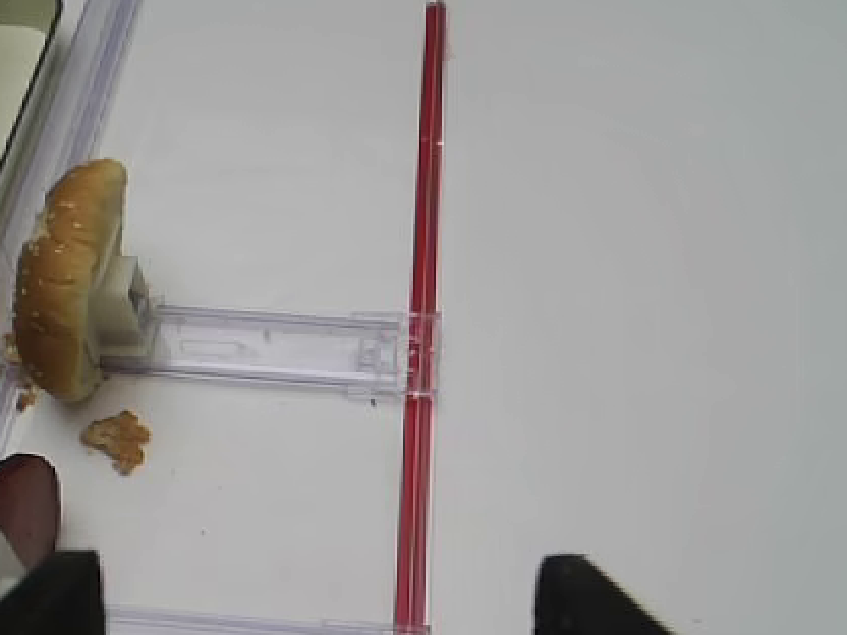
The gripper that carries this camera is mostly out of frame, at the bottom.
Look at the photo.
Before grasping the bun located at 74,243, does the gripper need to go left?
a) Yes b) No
a
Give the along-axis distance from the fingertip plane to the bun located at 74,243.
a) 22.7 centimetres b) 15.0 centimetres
a
